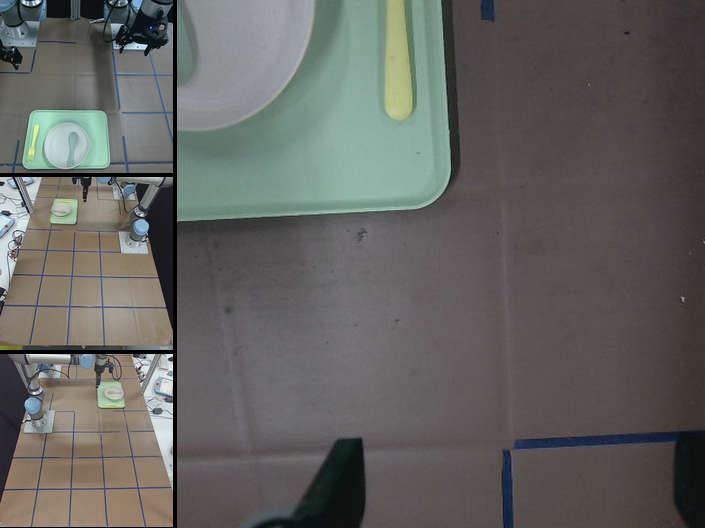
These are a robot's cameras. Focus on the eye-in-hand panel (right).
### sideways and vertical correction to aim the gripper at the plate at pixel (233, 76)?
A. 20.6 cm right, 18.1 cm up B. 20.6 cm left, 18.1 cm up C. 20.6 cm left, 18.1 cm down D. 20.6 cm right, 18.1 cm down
B

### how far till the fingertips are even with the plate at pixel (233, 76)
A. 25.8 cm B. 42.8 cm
A

